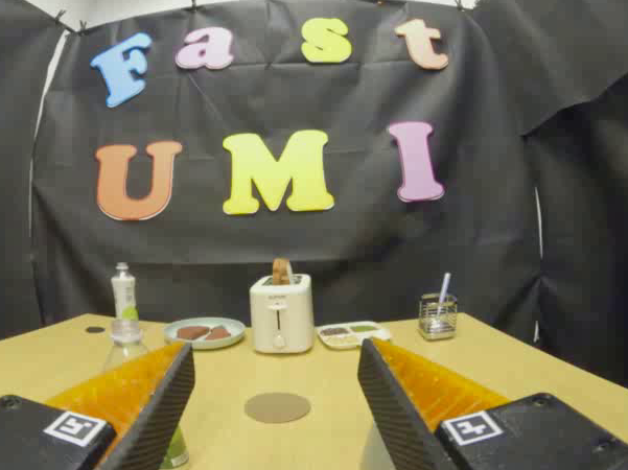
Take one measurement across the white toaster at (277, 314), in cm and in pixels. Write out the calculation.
Real span ≈ 12.3 cm
Opposite edges: (251, 316), (313, 312)
Span in the image = √((313 - 251)² + (316 - 312)²) = 62 px
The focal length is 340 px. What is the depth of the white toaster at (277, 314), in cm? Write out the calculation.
Depth = focal length × real span / span in the image = 340 × 12.3 / 62 = 67.5 cm
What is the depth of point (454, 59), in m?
1.02
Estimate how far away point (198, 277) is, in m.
0.98
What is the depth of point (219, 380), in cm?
49.3
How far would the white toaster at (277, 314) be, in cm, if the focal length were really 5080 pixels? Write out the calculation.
Depth = focal length × real span / span in the image = 5080 × 12.3 / 62 = 1007.8 cm
